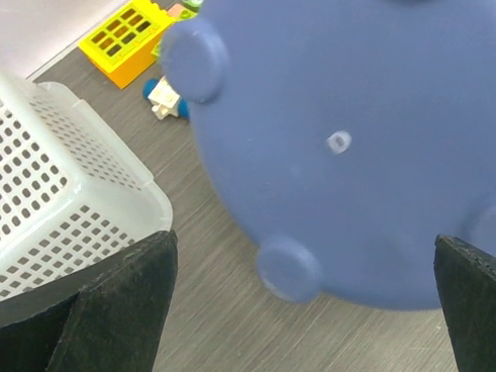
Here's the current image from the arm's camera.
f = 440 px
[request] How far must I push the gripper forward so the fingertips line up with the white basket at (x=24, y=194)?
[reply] Approximately 14.5 cm.
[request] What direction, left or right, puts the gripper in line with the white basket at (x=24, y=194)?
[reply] left
